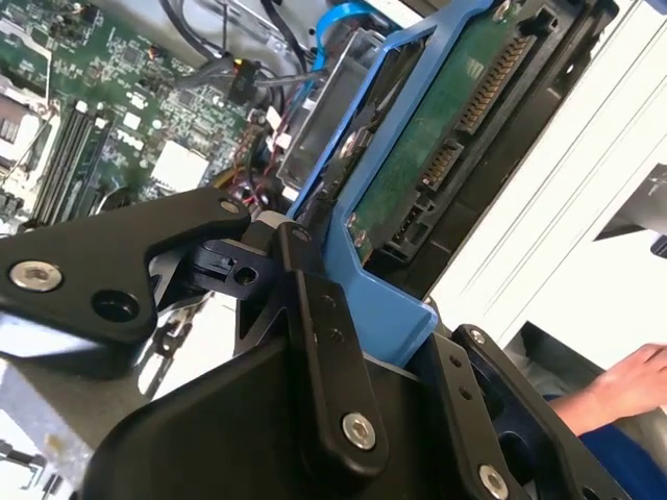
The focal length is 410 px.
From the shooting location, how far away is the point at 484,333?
12.8 cm

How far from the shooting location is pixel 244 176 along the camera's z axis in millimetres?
380

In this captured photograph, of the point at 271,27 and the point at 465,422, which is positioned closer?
the point at 465,422

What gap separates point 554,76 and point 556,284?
52.5cm

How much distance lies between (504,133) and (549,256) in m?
0.490

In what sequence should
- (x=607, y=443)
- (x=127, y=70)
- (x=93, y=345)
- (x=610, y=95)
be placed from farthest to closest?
(x=607, y=443) → (x=610, y=95) → (x=127, y=70) → (x=93, y=345)

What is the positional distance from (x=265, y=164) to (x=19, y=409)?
344 millimetres

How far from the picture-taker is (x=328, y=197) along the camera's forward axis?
16.2 centimetres

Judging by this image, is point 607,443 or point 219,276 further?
point 607,443

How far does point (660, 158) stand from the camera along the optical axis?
1.605 feet

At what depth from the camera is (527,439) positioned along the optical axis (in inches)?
3.80

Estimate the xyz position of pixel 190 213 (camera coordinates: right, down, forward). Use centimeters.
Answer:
(-3.5, -0.9, 10.1)

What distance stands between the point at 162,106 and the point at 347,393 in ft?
1.361

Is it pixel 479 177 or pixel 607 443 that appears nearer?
pixel 479 177

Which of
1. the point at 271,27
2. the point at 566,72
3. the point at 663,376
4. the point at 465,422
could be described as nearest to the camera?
the point at 465,422

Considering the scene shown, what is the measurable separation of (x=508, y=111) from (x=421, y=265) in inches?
1.84

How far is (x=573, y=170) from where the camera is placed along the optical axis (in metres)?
0.486

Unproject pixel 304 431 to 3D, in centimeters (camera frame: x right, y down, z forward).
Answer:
(-0.4, 2.9, 6.6)

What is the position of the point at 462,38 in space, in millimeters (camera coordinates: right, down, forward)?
(38, -62, 120)

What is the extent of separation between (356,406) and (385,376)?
0.030 metres

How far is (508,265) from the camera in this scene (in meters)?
0.532

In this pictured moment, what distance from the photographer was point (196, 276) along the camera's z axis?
4.24 inches

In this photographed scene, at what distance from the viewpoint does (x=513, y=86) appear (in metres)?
0.105
